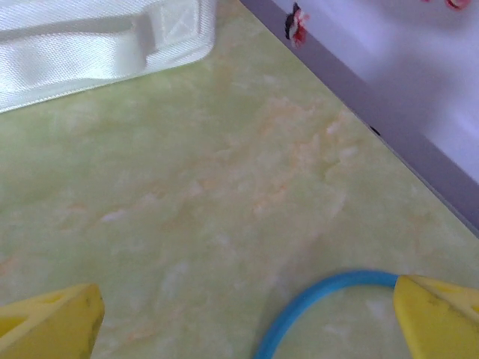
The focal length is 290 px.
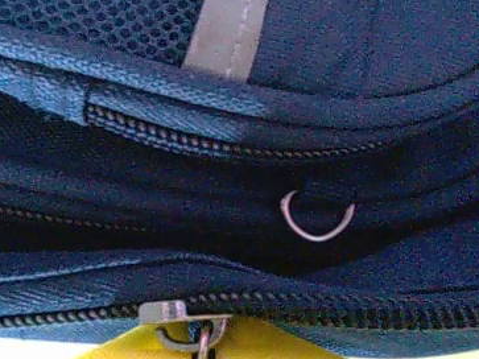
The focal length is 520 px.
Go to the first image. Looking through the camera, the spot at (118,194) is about 18.8 centimetres away.
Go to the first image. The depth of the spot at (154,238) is 17.7 centimetres.
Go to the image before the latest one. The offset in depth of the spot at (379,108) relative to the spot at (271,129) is 6.6 centimetres.
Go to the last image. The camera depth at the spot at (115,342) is 8.0 centimetres.
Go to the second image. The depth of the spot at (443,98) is 9.6 centimetres.
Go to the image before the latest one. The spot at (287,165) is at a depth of 21.8 centimetres.
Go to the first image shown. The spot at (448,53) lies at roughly 22.9 centimetres from the camera.
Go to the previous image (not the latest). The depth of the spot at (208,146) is 21.7 centimetres.
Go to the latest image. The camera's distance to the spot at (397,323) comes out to 8.8 centimetres.
